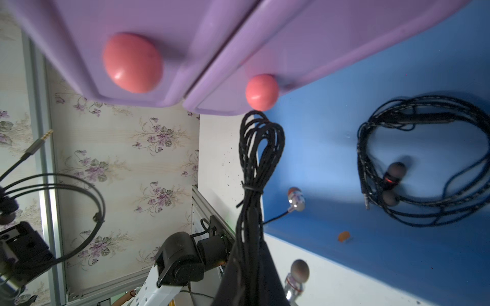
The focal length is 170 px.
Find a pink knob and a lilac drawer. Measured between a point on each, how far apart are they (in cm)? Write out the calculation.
Pink knob: pixel (133, 62), depth ~ 6.4 cm
Lilac drawer: pixel (296, 39), depth ~ 7.2 cm
Offset across the image ~ 6.5 cm
Depth offset = 7.2 - 6.4 = 0.8 cm
Straight-line distance = sqrt(offset across the image**2 + depth offset**2) = sqrt(6.5**2 + 0.8**2) = 6.5 cm
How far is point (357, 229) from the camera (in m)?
0.171
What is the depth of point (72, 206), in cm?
49.9
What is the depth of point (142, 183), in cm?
58.7
